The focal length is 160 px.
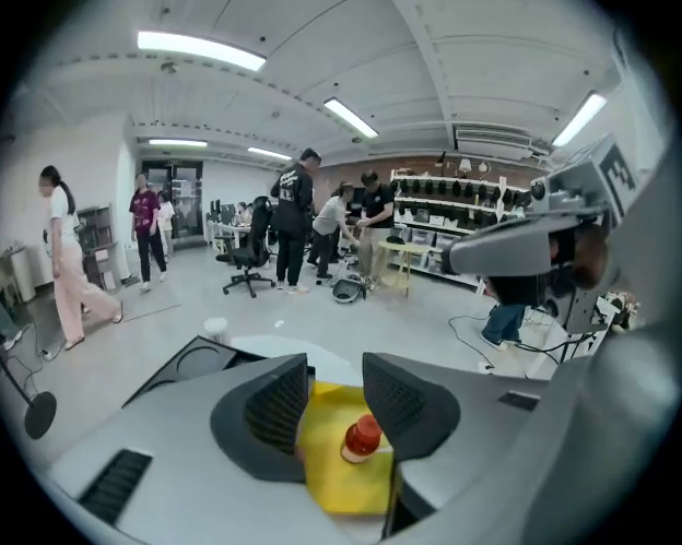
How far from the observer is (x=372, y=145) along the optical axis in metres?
3.53

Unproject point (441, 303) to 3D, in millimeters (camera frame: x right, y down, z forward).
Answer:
(1394, 432, 2081)

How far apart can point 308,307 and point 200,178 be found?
5.34m

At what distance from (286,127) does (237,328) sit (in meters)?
4.00

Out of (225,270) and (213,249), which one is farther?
(213,249)

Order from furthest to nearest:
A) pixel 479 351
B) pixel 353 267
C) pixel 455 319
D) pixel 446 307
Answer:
1. pixel 353 267
2. pixel 446 307
3. pixel 455 319
4. pixel 479 351

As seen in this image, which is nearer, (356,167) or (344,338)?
(344,338)

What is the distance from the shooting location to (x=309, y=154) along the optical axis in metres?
1.59

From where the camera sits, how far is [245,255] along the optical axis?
1.78 m

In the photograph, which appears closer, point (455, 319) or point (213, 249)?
point (455, 319)

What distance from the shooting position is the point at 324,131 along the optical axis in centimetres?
302.4

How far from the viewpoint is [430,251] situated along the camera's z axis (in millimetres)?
2953

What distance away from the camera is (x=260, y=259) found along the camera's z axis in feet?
6.19

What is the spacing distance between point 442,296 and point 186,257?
17.351 feet

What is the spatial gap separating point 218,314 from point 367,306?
1.68 meters

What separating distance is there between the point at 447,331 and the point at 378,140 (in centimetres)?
415.3

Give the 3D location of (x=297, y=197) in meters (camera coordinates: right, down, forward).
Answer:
(-0.467, -0.818, 1.655)

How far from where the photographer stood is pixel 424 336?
1.46 m

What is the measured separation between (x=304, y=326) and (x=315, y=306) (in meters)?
0.37

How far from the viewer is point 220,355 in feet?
0.78

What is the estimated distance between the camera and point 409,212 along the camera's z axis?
292.7 centimetres

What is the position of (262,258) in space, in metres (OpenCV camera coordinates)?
(-0.965, -0.174, 1.916)

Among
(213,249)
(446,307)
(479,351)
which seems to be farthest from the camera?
(213,249)
